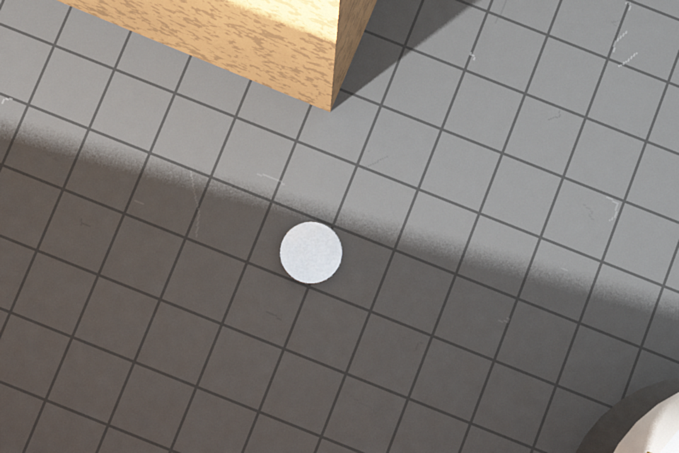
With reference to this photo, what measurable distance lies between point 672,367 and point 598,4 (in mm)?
116

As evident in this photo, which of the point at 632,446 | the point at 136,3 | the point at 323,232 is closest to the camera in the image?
the point at 632,446

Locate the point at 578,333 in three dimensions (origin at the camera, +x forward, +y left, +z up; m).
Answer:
(0.369, -0.073, -0.033)

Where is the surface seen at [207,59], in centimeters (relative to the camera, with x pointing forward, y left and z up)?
(37.1, 4.1, 5.2)

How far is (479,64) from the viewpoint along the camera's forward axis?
0.378 metres

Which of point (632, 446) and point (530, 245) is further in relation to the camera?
point (530, 245)

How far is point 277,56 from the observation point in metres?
0.332

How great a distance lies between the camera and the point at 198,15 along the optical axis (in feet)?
1.059

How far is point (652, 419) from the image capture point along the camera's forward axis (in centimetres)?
31.6

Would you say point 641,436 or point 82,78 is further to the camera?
point 82,78

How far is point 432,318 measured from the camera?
36.8 cm

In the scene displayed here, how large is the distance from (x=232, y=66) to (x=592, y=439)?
6.12 inches

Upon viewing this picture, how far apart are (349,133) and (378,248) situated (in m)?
0.037

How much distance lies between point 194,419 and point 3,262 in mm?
75

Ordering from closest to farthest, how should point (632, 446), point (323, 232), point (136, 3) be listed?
point (632, 446) → point (136, 3) → point (323, 232)

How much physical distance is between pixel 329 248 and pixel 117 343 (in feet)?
0.232

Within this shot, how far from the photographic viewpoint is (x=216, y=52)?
1.172 ft

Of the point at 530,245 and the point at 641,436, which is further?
the point at 530,245

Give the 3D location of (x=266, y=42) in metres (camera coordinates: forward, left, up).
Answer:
(0.321, 0.020, 0.049)

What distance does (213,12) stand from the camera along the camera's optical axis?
31.3 centimetres

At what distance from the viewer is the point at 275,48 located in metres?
0.324

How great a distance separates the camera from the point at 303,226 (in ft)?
1.208

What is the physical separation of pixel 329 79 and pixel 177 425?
4.50 inches
